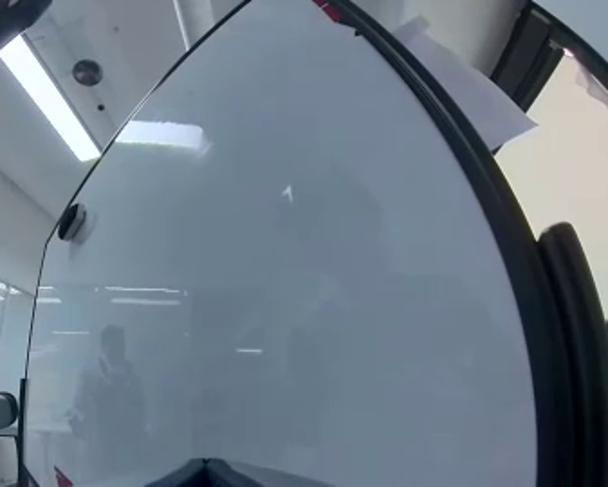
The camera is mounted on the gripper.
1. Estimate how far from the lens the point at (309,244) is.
20.0 centimetres
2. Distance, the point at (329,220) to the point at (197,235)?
14.0 centimetres
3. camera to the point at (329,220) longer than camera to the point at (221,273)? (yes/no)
no
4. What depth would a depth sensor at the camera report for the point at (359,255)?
18.0 centimetres
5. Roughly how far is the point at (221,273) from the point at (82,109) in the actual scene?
265.8 centimetres
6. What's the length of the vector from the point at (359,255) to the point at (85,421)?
44.4 centimetres
